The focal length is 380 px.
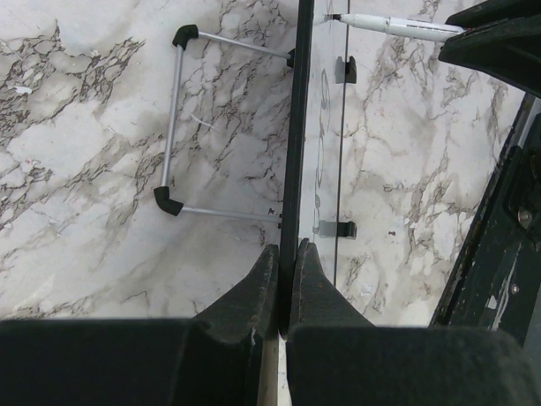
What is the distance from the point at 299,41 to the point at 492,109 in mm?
469

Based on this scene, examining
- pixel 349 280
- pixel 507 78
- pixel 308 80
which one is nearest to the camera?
pixel 308 80

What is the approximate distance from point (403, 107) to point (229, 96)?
0.209 m

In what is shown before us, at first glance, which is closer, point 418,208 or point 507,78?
point 507,78

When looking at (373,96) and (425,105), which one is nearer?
(373,96)

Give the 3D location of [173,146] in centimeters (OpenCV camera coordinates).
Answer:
(-7.4, -4.3, 30.2)

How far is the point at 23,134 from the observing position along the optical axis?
26.3 cm

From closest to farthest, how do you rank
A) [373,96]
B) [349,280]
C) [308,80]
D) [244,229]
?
[308,80]
[244,229]
[349,280]
[373,96]

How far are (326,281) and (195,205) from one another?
0.216 m

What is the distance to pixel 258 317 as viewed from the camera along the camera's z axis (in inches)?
3.10

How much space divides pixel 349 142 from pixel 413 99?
0.117 metres

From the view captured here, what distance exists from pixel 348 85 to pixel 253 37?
0.356 ft

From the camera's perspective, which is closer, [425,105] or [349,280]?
[349,280]

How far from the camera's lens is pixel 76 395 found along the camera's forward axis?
0.104 ft

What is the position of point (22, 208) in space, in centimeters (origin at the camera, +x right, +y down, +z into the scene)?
(-15.6, 0.4, 25.7)

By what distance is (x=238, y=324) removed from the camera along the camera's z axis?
74 millimetres

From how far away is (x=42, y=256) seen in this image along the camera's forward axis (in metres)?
0.257

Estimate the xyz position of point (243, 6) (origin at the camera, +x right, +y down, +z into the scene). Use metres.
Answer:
(-0.024, -0.179, 0.350)

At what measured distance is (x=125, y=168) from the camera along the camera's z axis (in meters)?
0.286

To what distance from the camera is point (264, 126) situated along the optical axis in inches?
13.32

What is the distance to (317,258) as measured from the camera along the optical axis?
0.124 metres

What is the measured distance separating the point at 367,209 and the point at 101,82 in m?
0.254

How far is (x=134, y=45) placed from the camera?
30.3cm
